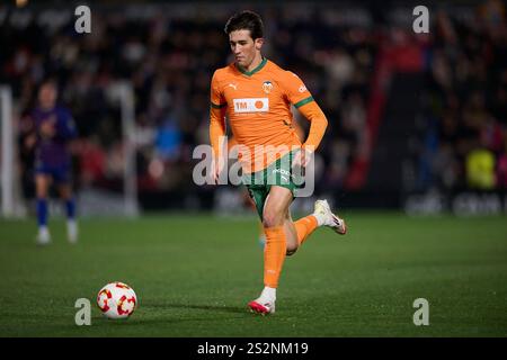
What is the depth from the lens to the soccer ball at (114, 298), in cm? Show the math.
Opposite edges: (96, 300), (137, 300)
Physical size across the line of sight ≈ 32.3 cm
Size in pixels = 137 - 96 = 41 px
Focal length ≈ 2030 px
Distance = focal length · physical size / size in pixels = 2030 · 32.3 / 41 = 1599.2 cm
